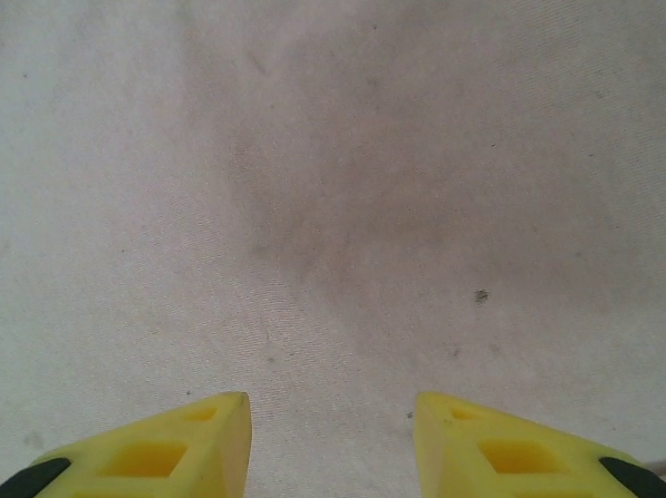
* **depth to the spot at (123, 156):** 0.148m
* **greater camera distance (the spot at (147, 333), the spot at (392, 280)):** The spot at (147, 333)
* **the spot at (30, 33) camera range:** 0.152m
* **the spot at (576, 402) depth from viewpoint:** 0.120m
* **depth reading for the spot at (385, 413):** 0.135m
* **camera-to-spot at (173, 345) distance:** 0.152m
